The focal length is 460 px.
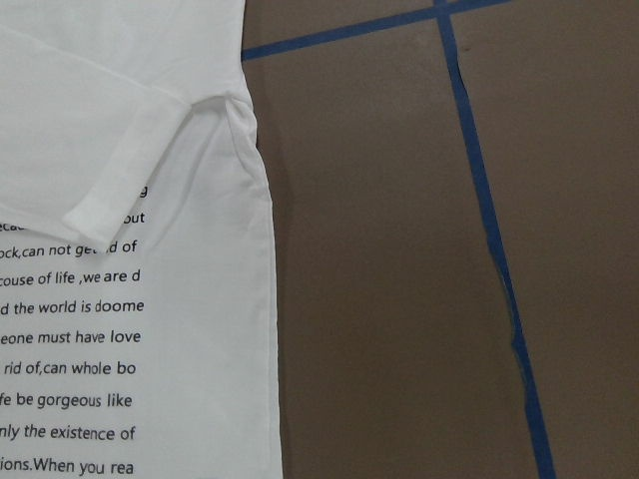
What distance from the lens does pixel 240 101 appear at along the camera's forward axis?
14.00 inches

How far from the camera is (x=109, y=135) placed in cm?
37.4

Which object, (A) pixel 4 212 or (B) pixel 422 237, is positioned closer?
(B) pixel 422 237

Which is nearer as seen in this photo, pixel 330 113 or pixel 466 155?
pixel 466 155

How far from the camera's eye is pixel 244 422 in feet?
1.033

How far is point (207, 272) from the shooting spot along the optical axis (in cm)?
34.0

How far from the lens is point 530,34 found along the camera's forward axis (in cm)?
34.2

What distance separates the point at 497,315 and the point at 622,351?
78mm

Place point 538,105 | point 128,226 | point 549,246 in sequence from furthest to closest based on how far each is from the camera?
point 128,226 → point 538,105 → point 549,246

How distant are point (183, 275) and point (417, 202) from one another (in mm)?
180

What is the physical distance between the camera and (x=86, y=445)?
32.8cm

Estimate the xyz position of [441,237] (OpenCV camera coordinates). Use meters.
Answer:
(0.084, -0.001, 0.322)

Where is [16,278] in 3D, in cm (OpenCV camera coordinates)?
(-24.0, 3.2, 36.3)

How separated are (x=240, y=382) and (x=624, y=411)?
0.247m

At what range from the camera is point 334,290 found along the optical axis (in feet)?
1.068

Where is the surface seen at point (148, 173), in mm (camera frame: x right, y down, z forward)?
(-134, -50, 358)

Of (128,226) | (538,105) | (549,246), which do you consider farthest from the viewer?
(128,226)

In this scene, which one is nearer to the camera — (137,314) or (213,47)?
(137,314)

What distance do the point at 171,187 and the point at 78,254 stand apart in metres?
0.090

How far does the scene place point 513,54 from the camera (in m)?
0.341

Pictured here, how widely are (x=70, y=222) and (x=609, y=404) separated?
0.385m

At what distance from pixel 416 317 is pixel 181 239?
0.182 metres

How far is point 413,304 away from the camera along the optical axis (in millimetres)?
316
